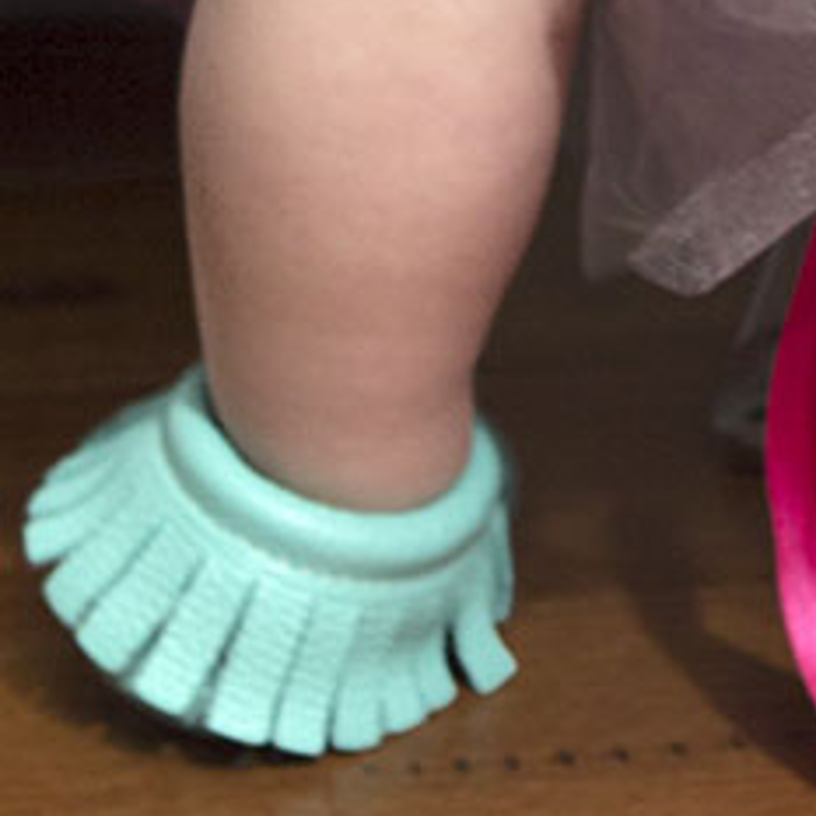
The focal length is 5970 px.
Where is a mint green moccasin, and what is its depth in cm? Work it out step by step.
Position in the image: (267, 586)
Edge pixels: (26, 523), (513, 660)
Size in pixels = √((513 − 26)² + (660 − 523)²) = 506 px
Real size ≈ 8.5 cm
Depth = focal length × real size ÷ size in pixels = 5970 × 8.5 ÷ 506 = 100.3 cm
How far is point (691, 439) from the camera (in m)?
1.111
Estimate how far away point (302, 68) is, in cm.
98.0
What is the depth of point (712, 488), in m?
1.095
